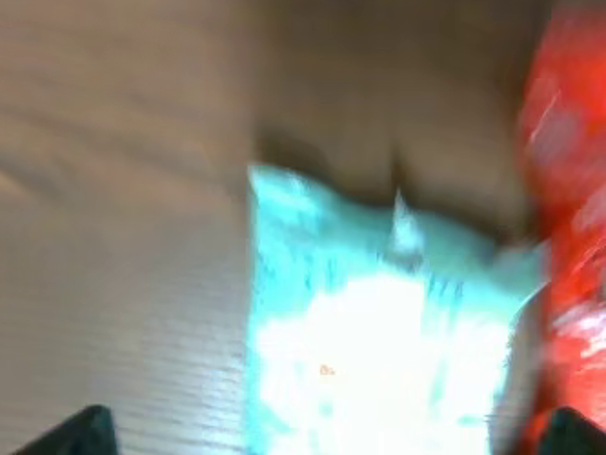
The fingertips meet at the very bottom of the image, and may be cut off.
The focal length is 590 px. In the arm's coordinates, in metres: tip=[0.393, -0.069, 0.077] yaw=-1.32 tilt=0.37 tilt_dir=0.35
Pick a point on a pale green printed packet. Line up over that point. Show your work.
Pale green printed packet: at (388, 301)
Going straight down, the gripper lands at: (328, 340)
Error right in the picture ≈ 0.015 m
Error up in the picture ≈ 0.011 m
Picture right, in the arm's axes = (cos(yaw), sin(yaw)) = (cos(-1.32), sin(-1.32)) = (0.248, -0.969)
Picture up, in the arm's axes = (-sin(yaw), cos(yaw)) = (0.969, 0.248)
Move = error right · picture right + error up · picture up = 0.015 · (0.248, -0.969) + 0.011 · (0.969, 0.248) = (0.014, -0.012) m
New position = tip + move = (0.393, -0.069) + (0.014, -0.012) = (0.407, -0.081) m
Length of the move = √(0.014² + (-0.012)²) = 0.018 m
Lined up to begin with (within 0.02 m)? 0.018 < 0.02, so yes
